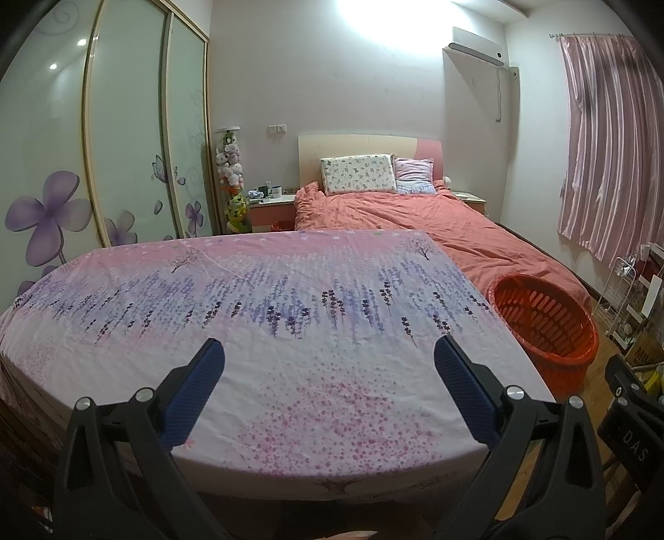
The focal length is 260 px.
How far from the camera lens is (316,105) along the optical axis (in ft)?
6.756

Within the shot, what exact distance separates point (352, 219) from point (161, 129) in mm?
1465

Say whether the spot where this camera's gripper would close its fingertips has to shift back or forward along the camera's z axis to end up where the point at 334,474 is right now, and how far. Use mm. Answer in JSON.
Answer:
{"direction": "forward", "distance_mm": 39}

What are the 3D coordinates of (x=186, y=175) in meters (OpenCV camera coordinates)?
(-1.136, -0.757, 1.686)

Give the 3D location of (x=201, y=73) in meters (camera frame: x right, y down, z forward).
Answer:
(-1.207, -1.852, 1.618)

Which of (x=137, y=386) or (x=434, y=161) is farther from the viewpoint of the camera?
(x=434, y=161)

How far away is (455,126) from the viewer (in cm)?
222.6

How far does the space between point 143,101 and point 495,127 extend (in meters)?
3.436

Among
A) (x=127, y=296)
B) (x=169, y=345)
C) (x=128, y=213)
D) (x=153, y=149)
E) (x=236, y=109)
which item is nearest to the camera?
(x=169, y=345)

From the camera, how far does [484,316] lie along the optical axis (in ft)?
1.139

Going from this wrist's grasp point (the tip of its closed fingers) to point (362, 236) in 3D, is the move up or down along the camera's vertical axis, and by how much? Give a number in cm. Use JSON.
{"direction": "up", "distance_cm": 12.3}

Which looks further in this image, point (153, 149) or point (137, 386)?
point (153, 149)

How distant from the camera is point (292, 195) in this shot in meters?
2.309

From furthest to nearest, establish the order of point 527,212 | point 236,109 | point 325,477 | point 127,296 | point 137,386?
point 527,212
point 236,109
point 127,296
point 137,386
point 325,477

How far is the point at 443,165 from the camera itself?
96.10 inches

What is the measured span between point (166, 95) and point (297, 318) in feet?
5.962

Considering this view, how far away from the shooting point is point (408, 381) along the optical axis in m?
0.260

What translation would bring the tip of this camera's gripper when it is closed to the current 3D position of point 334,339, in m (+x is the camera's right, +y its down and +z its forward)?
(0.005, 0.055, 0.194)

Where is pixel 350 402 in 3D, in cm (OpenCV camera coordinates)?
(2.1, 13.6, 23.9)

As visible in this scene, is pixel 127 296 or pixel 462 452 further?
pixel 127 296

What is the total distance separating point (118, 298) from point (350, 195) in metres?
1.959

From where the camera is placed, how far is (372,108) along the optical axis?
2.111 m

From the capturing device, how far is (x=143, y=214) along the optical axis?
1.175 m

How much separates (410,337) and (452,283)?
0.176 m

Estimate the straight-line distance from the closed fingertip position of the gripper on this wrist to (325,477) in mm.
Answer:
148

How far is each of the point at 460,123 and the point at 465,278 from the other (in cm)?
268.6

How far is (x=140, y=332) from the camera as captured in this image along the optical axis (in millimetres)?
314
